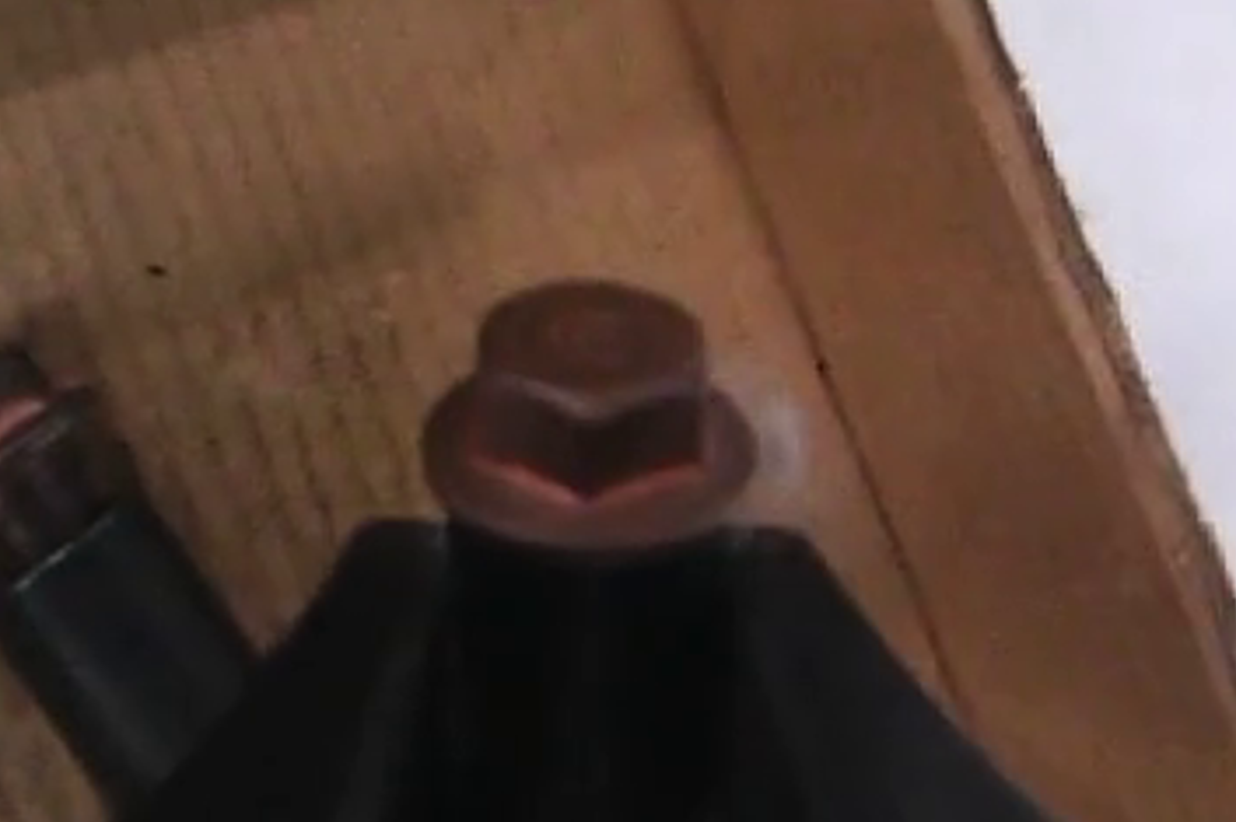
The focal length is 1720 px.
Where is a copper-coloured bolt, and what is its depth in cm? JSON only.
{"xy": [586, 435], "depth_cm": 9.7}
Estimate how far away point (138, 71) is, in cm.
17.0
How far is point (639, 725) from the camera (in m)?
0.101
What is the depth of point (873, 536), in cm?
18.6
